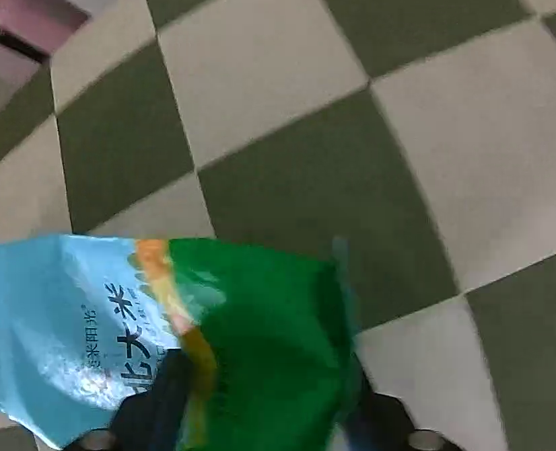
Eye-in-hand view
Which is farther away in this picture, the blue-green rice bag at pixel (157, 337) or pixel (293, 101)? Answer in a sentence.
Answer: That's pixel (293, 101).
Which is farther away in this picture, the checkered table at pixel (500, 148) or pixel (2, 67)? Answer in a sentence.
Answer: That's pixel (2, 67).
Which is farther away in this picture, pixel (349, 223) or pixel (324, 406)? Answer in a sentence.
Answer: That's pixel (349, 223).
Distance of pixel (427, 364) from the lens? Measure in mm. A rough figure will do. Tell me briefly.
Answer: Estimated at 105 millimeters.
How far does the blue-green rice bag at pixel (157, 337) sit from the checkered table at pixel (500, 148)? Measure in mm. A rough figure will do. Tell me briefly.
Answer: About 112 millimeters apart.
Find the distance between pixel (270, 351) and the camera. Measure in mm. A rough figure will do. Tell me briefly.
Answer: Roughly 95 millimeters.
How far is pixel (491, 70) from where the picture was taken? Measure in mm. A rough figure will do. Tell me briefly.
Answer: Close to 109 millimeters.
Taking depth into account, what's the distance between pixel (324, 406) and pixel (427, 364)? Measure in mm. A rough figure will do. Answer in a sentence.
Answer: They're about 35 millimeters apart.
